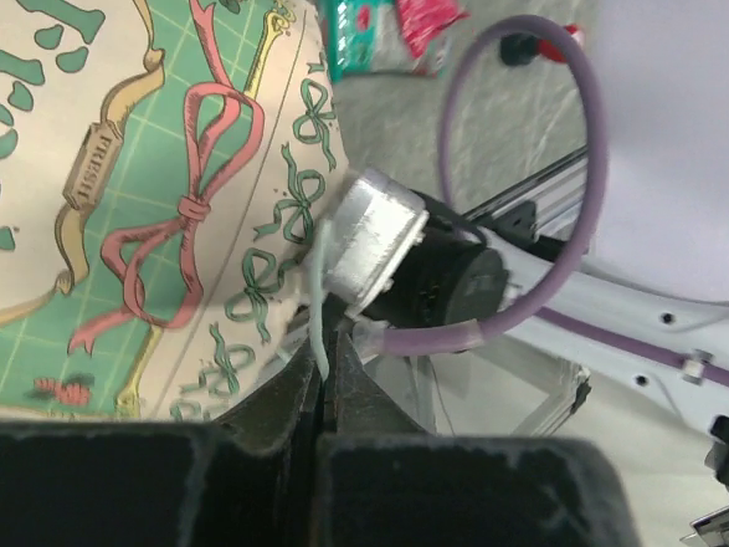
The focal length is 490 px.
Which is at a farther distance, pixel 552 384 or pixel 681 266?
pixel 552 384

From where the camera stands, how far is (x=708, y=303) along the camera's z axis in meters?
0.24

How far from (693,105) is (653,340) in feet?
1.76

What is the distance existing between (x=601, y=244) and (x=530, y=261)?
0.62m

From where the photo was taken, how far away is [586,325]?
265 millimetres

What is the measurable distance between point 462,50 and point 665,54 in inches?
12.82

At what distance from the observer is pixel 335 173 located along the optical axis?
196 mm

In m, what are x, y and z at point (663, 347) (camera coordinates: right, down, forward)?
(0.150, 0.037, 0.245)

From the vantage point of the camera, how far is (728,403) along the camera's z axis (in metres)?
0.23

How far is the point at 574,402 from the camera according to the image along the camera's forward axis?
1.01 metres

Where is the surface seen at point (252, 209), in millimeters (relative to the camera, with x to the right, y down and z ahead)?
(-42, -24, 182)

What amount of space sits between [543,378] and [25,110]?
105.7 cm

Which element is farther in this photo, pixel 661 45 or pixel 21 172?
pixel 661 45

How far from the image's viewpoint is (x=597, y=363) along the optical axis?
25.9 centimetres

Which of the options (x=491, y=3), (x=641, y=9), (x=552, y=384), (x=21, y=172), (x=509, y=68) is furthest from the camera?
(x=552, y=384)

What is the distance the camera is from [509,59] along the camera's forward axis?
1.731ft

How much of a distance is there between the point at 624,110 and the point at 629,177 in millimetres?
100

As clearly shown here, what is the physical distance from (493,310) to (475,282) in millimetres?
36

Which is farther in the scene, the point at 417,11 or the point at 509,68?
the point at 509,68

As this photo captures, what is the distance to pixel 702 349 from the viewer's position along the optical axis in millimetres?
232

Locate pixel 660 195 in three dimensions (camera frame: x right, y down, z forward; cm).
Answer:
(43.2, -11.3, 71.8)

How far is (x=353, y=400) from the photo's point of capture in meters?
0.09

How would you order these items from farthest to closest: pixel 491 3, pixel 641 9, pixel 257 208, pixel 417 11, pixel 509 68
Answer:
pixel 641 9 → pixel 509 68 → pixel 491 3 → pixel 417 11 → pixel 257 208
